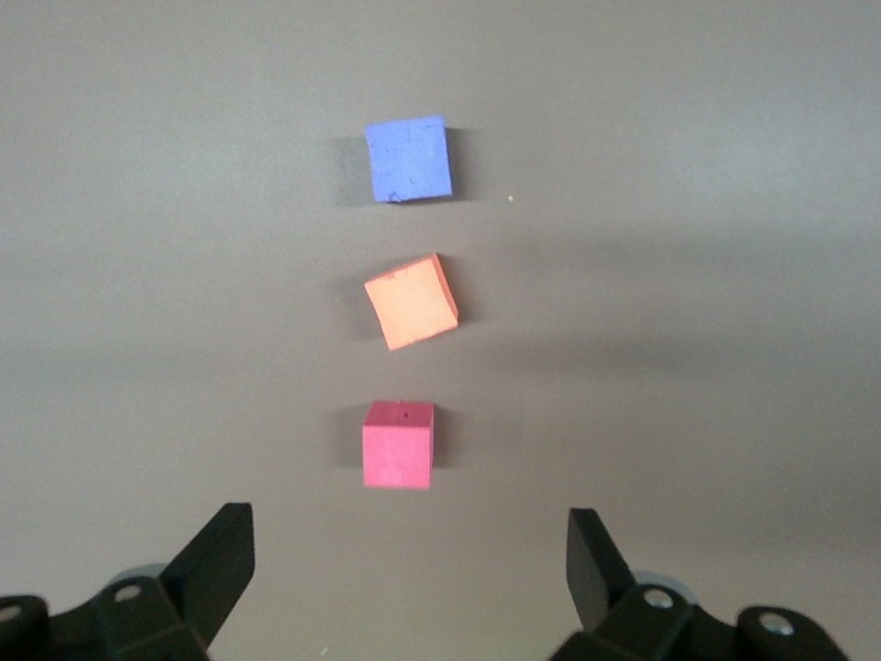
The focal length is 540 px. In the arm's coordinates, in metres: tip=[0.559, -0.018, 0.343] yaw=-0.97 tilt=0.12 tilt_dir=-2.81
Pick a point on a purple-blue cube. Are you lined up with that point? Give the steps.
Purple-blue cube: at (408, 148)
Going straight down, the gripper lands at: (445, 328)
Error right in the picture ≈ -0.024 m
Error up in the picture ≈ 0.155 m
Picture right, in the arm's axes = (cos(yaw), sin(yaw)) = (cos(-0.97), sin(-0.97)) = (0.565, -0.825)
Picture up, in the arm's axes = (-sin(yaw), cos(yaw)) = (0.825, 0.565)
Move = error right * picture right + error up * picture up = -0.024 * (0.565, -0.825) + 0.155 * (0.825, 0.565) = (0.114, 0.107) m
Goal = tip + move = (0.559, -0.018) + (0.114, 0.107) = (0.673, 0.089) m
Distance to move = sqrt(0.114^2 + 0.107^2) = 0.156 m
Lined up (within 0.02 m)? 0.156 >= 0.02, so no
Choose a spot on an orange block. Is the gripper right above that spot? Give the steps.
Orange block: at (410, 296)
Going straight down, the gripper lands at: (445, 328)
Error right in the picture ≈ -0.027 m
Error up in the picture ≈ 0.037 m
Picture right, in the arm's axes = (cos(yaw), sin(yaw)) = (cos(-0.97), sin(-0.97)) = (0.565, -0.825)
Picture up, in the arm's axes = (-sin(yaw), cos(yaw)) = (0.825, 0.565)
Move = error right * picture right + error up * picture up = -0.027 * (0.565, -0.825) + 0.037 * (0.825, 0.565) = (0.015, 0.043) m
Goal = tip + move = (0.559, -0.018) + (0.015, 0.043) = (0.574, 0.025) m
Distance to move = sqrt(0.015^2 + 0.043^2) = 0.046 m
Lined up (within 0.02 m)? 0.046 >= 0.02, so no
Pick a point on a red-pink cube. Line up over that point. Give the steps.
Red-pink cube: at (399, 427)
Going straight down, the gripper lands at: (445, 328)
Error right in the picture ≈ -0.040 m
Error up in the picture ≈ -0.080 m
Picture right, in the arm's axes = (cos(yaw), sin(yaw)) = (cos(-0.97), sin(-0.97)) = (0.565, -0.825)
Picture up, in the arm's axes = (-sin(yaw), cos(yaw)) = (0.825, 0.565)
Move = error right * picture right + error up * picture up = -0.040 * (0.565, -0.825) + (-0.080) * (0.825, 0.565) = (-0.089, -0.012) m
Goal = tip + move = (0.559, -0.018) + (-0.089, -0.012) = (0.470, -0.030) m
Distance to move = sqrt((-0.089)^2 + (-0.012)^2) = 0.090 m
Already lined up (within 0.02 m)? 0.090 >= 0.02, so no
